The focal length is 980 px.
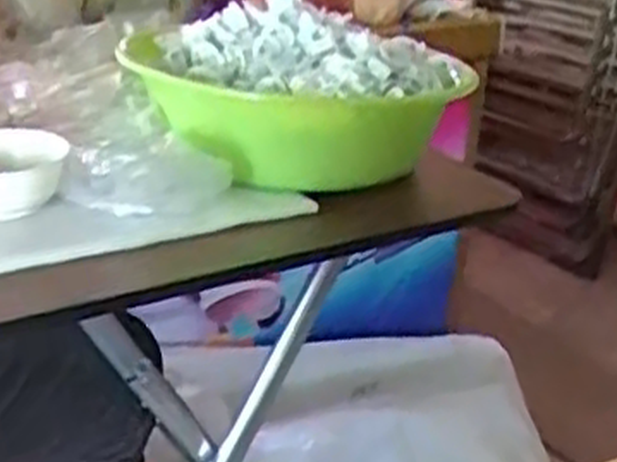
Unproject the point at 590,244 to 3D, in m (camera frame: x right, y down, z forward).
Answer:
(0.695, 0.034, 2.413)

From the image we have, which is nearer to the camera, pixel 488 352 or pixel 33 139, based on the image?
pixel 33 139

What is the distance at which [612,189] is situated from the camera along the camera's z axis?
243.3 centimetres

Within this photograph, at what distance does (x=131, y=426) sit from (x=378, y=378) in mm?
740

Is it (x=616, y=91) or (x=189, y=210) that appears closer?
(x=189, y=210)

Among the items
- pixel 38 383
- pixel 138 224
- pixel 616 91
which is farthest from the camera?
pixel 616 91

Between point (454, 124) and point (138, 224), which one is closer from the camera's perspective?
point (138, 224)

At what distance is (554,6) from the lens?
2.69 m

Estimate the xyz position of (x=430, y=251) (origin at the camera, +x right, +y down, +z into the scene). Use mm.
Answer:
(209, 35, 1676)

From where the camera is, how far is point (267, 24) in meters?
1.00

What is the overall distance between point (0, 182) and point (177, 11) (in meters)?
0.68

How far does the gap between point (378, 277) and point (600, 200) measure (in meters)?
1.01

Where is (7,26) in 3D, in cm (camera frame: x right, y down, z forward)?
(-39.5, -26.8, 129.1)

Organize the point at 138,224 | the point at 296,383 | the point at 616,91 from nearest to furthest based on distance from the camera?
1. the point at 138,224
2. the point at 296,383
3. the point at 616,91

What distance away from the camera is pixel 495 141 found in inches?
100.74

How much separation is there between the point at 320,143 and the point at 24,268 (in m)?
0.27

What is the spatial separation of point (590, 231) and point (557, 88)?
388 mm

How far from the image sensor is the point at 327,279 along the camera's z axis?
3.215ft

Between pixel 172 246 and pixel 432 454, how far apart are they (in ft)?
2.78

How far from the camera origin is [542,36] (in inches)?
108.35

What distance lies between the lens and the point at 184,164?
81.2 centimetres

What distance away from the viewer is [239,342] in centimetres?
153.2

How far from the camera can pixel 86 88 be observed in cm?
93.2
